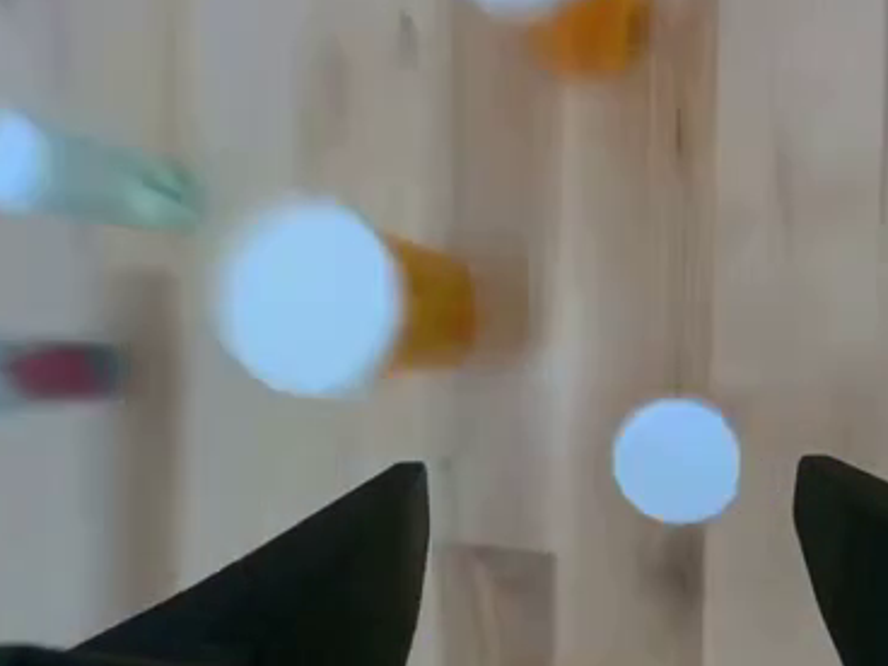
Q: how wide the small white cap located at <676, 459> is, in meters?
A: Something like 0.026 meters.
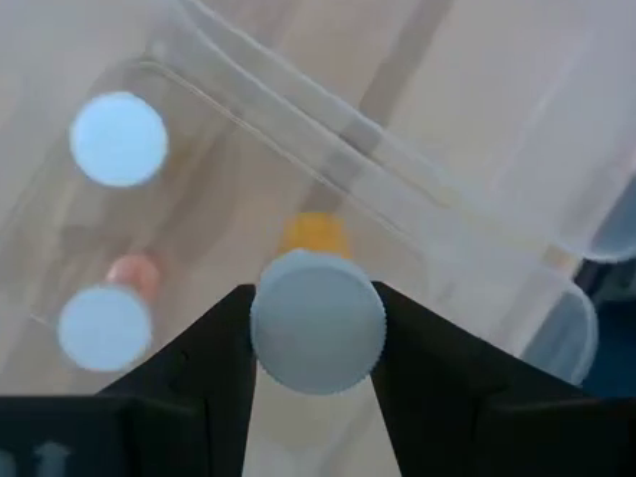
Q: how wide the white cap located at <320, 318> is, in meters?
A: Something like 0.025 meters.
